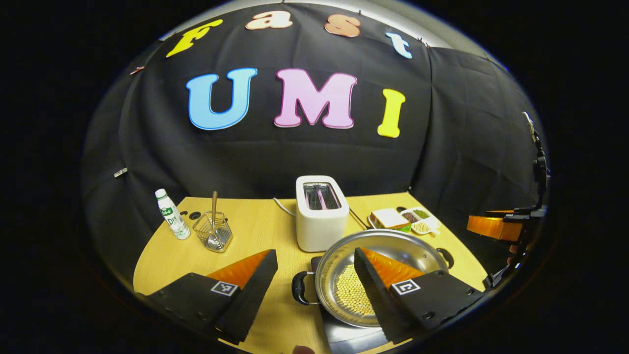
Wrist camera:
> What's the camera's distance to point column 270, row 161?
605 mm
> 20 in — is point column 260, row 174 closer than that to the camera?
no
